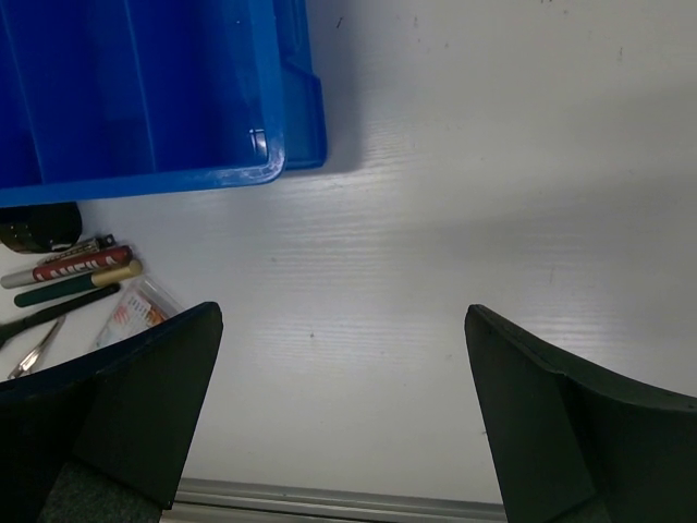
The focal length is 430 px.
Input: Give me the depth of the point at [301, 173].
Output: about 28.8 centimetres
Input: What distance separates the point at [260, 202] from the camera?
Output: about 30.0 centimetres
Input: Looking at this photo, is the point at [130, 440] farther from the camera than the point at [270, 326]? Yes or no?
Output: no
